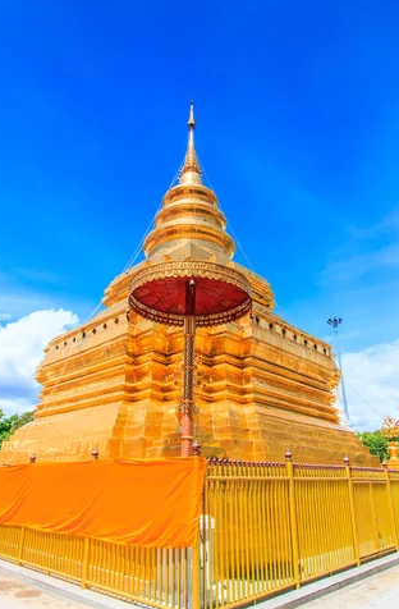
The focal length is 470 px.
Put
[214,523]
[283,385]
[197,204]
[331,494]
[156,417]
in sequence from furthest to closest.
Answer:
[197,204], [283,385], [156,417], [331,494], [214,523]

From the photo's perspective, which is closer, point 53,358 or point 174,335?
point 174,335

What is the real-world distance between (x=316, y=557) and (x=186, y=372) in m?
4.20

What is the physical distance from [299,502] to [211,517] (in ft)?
7.99

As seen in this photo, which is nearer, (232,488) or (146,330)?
(232,488)

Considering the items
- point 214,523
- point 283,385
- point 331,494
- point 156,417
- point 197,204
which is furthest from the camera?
point 197,204

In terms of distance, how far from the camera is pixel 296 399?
1948 cm

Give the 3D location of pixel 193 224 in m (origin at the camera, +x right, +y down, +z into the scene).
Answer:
(-0.28, -3.81, 22.35)

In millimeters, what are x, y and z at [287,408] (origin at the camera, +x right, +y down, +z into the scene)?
(3397, 4033, 18716)

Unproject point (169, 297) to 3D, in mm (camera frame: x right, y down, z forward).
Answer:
(-790, -190, 12380)

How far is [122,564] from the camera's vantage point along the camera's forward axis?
7582 millimetres

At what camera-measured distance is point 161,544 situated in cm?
676

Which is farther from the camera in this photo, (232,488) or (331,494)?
(331,494)

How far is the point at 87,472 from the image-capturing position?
28.1ft

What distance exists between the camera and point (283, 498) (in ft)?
26.8

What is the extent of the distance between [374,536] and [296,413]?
846 centimetres

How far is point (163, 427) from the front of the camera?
15388 mm

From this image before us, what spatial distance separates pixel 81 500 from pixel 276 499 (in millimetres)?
3438

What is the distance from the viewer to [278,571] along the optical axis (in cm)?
772

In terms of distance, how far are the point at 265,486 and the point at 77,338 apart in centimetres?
1492

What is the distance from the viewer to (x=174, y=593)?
6.67 metres

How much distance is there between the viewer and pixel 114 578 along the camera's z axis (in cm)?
764

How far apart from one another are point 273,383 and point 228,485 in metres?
11.9
